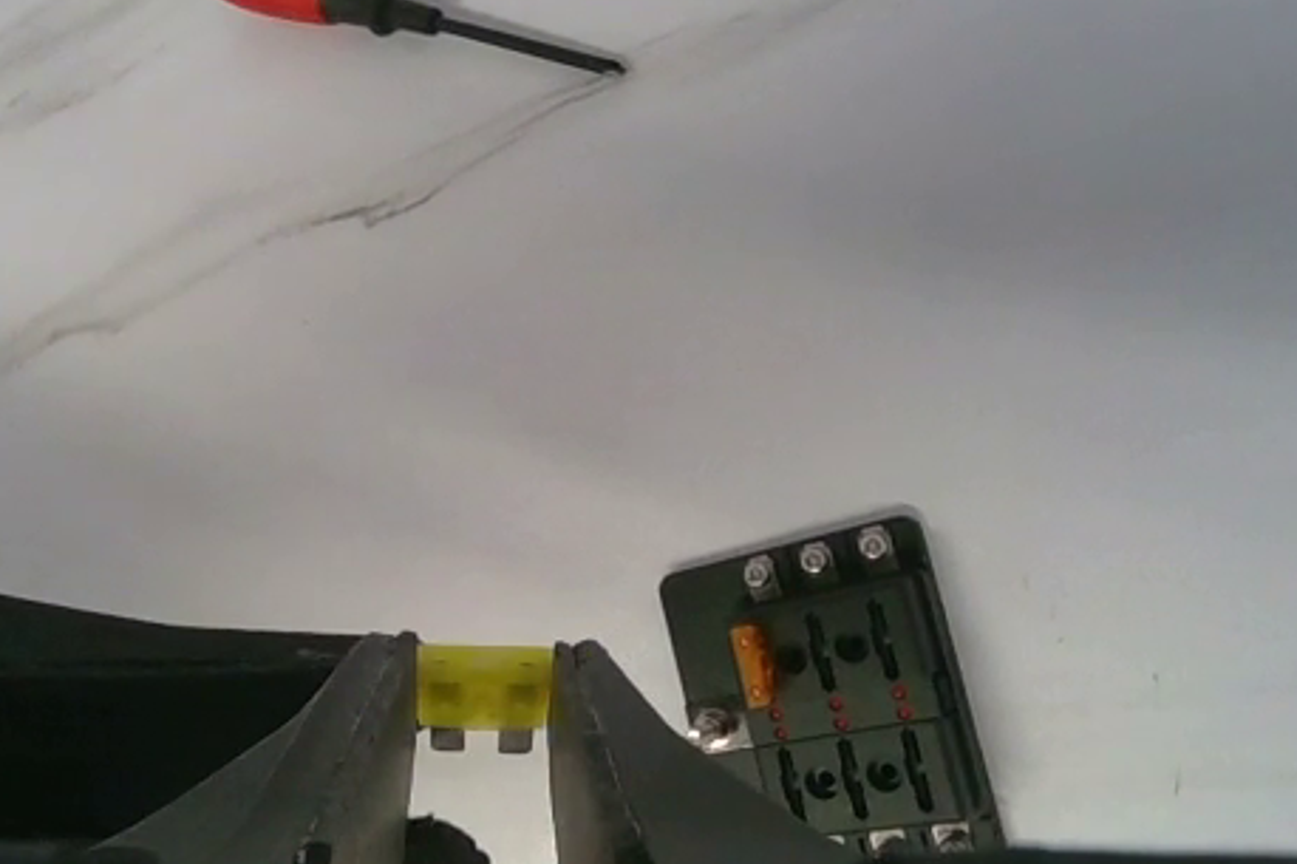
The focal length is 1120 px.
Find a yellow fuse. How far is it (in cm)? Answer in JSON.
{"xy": [482, 686], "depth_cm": 14.9}
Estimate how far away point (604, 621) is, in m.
0.321
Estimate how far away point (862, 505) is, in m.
0.278
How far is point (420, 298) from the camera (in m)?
0.355
